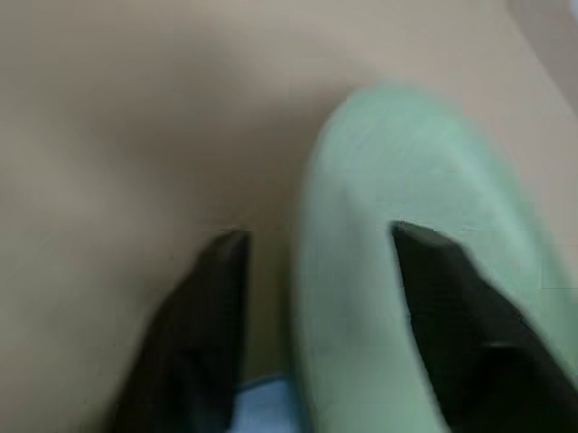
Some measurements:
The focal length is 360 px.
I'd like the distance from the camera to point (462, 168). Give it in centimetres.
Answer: ~20.1 centimetres
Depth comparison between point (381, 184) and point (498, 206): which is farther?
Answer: Point (498, 206)
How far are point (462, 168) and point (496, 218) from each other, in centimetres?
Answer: ~3.8 centimetres
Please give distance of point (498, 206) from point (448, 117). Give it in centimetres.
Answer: ~6.3 centimetres
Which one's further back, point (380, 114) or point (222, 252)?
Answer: Point (380, 114)
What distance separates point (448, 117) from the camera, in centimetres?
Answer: ~21.8 centimetres
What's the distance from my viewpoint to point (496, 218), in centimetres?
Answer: ~20.9 centimetres
